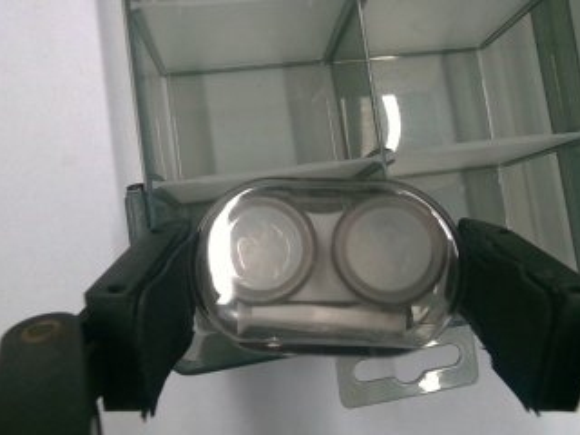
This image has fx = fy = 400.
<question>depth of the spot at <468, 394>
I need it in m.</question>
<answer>~0.151 meters</answer>
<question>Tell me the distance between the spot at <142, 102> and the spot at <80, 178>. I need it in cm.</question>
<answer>~5.1 centimeters</answer>
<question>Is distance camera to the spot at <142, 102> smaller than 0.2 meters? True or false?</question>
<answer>true</answer>
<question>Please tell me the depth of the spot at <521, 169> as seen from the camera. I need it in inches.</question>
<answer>~6.0 inches</answer>
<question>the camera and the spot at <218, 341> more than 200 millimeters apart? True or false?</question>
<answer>false</answer>
